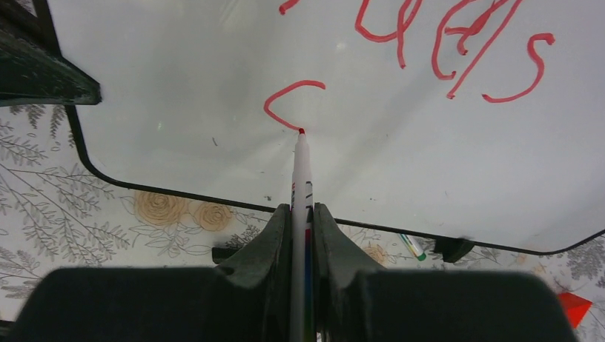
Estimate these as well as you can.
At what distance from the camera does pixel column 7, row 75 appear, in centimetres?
About 14.3 cm

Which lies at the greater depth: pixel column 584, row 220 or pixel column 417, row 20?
Pixel column 584, row 220

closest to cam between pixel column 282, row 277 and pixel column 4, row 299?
Pixel column 282, row 277

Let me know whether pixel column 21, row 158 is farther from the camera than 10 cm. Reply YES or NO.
YES

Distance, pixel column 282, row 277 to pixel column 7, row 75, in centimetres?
About 15.6 cm

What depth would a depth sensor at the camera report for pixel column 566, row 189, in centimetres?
About 23.2 cm

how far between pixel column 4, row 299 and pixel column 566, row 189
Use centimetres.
About 41.4 cm

